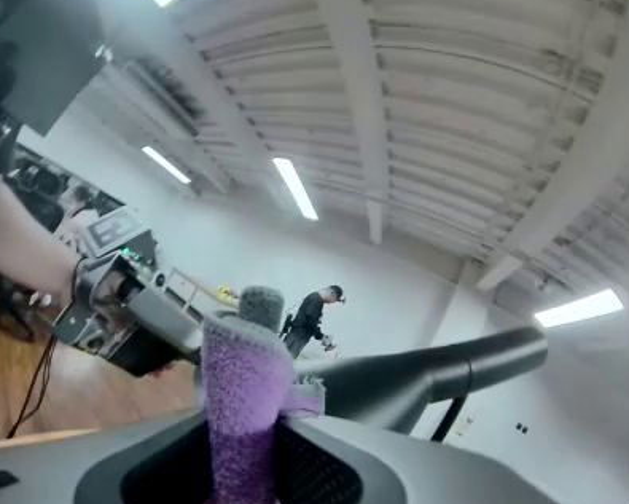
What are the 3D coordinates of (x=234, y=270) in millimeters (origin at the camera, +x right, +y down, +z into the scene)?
(-1465, 323, 4288)

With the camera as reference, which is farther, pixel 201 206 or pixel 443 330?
pixel 201 206

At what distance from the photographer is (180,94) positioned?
108.61 inches

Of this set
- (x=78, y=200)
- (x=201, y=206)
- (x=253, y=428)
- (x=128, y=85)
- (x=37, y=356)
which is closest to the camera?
(x=253, y=428)

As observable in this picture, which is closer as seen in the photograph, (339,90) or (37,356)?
(37,356)

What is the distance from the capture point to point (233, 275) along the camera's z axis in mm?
4251

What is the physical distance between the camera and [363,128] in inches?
78.38

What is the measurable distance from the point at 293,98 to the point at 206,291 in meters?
2.501

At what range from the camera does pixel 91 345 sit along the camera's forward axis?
0.162 meters

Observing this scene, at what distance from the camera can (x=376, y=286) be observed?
11.720ft

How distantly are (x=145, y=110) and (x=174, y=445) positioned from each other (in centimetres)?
422.7

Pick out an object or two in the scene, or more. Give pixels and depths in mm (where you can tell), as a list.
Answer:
- lamp (441, 362)
- cloth (242, 461): 67 mm

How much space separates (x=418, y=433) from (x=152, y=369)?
3.517m

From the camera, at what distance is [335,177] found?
3372mm

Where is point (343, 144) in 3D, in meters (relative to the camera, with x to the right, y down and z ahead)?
(0.349, -1.189, 2.691)

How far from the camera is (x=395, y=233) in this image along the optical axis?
3.771m

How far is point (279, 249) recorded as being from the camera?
421.2 centimetres

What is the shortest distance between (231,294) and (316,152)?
2.166 metres
